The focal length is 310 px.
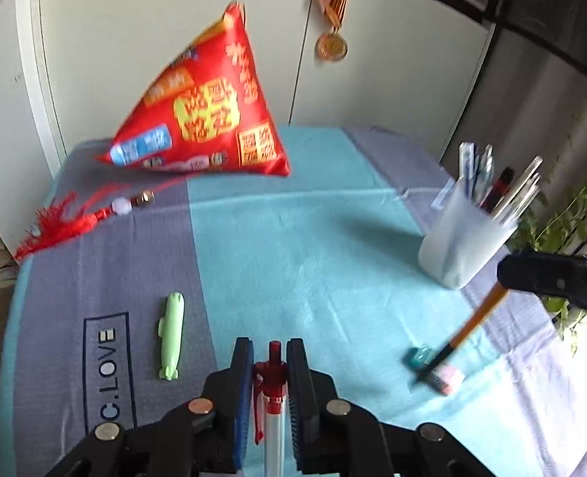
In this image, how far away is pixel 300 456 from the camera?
0.064m

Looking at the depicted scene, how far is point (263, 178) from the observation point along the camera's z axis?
0.351 m

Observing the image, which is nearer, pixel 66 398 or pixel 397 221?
pixel 66 398

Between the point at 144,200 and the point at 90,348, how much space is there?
15.9cm

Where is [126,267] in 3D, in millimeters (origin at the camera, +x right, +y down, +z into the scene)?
(-143, 22, 235)

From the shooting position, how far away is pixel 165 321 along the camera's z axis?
0.660 ft

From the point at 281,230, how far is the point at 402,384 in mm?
179

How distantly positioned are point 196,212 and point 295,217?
100mm

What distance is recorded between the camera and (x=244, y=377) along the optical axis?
92 millimetres

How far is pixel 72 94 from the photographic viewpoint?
1.464 ft

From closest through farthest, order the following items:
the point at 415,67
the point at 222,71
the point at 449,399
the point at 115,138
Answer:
the point at 449,399 → the point at 115,138 → the point at 222,71 → the point at 415,67

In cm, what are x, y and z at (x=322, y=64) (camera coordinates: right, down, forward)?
(6.8, -38.3, 59.2)

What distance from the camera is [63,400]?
0.475 feet

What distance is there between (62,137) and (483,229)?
74.9cm

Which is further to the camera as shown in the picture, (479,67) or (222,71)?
(479,67)

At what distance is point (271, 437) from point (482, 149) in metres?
0.994

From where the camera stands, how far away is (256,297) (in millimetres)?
242

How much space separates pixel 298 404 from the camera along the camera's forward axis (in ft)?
0.258

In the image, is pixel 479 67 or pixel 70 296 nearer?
pixel 70 296

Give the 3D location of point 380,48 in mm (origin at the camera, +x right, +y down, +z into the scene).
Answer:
(204, -443, 590)

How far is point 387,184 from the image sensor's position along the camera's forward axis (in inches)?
15.49

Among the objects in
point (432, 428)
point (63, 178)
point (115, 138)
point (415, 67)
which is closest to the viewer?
point (432, 428)

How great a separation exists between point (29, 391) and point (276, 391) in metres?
0.193
